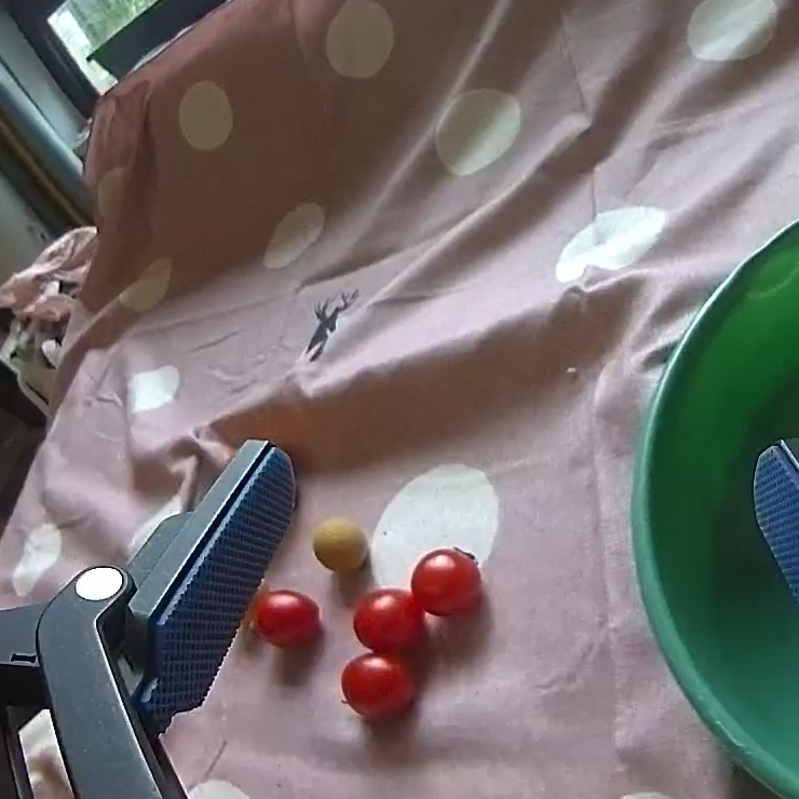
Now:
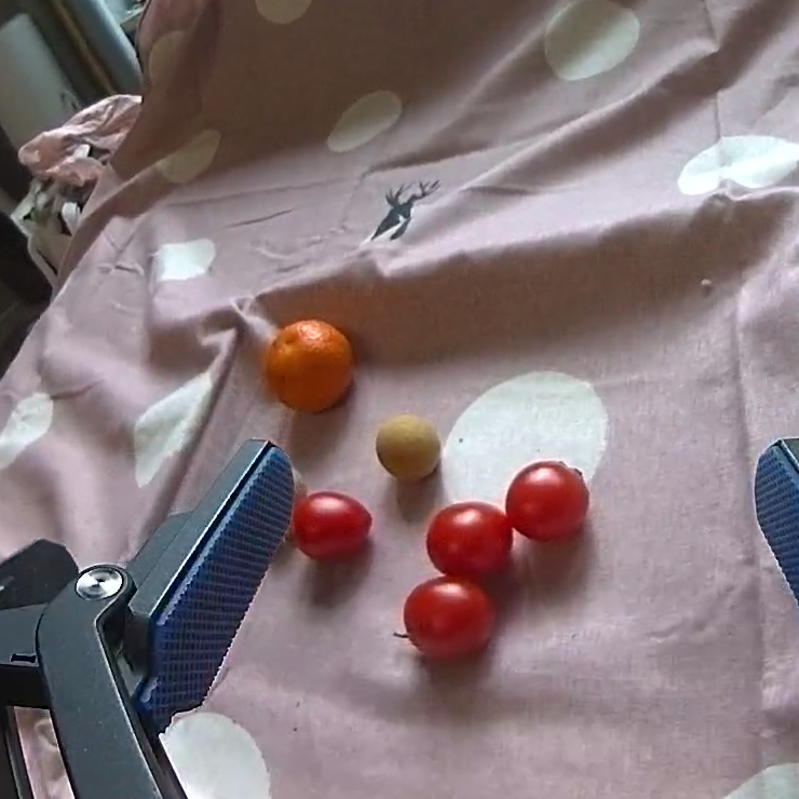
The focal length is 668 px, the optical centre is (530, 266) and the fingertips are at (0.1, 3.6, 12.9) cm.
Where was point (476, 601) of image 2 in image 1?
[396, 671]
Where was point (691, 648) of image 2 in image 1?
[567, 697]
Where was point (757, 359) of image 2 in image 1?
[606, 442]
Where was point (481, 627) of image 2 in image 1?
[402, 691]
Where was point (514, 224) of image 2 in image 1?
[413, 332]
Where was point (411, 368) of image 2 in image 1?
[344, 473]
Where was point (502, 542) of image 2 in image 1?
[414, 620]
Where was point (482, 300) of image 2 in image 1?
[390, 408]
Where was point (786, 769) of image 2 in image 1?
[638, 797]
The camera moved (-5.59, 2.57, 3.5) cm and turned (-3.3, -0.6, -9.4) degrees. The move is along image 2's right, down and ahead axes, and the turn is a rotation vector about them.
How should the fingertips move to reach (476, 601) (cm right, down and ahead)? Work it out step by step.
Same point in image 1: (396, 671)
Lens distortion: too large to triangulate
Estimated depth ≈ 18.8 cm
Right of the camera ≈ -1.7 cm
Down from the camera ≈ 10.4 cm
From the fingertips = (right, down, depth) − fingertips = (-1.7, 10.4, 18.8) − (0.1, 3.6, 12.9) = (-1.8, 6.8, 5.9) cm
Would the fingertips close on that exact spot? no
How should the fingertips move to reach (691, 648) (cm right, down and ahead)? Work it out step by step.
Same point in image 1: (567, 697)
Lens distortion: too large to triangulate
Estimated depth ≈ 16.8 cm
Right of the camera ≈ 4.7 cm
Down from the camera ≈ 11.2 cm
From the fingertips = (right, down, depth) − fingertips = (4.7, 11.2, 16.8) − (0.1, 3.6, 12.9) = (4.6, 7.6, 3.9) cm
Would the fingertips close on that exact spot? no
